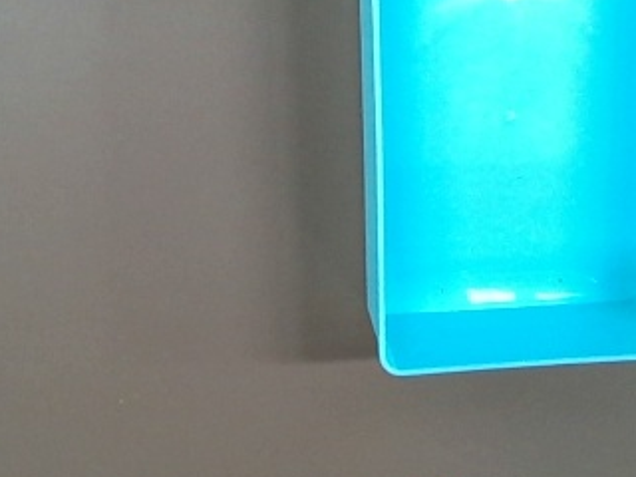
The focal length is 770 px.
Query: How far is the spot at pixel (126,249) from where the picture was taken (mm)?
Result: 589
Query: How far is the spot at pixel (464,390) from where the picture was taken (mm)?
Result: 645
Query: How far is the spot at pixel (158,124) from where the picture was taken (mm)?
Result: 573
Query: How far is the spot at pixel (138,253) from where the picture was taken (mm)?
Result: 591
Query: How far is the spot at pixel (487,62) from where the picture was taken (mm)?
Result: 594
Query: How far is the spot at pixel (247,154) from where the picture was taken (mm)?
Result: 586
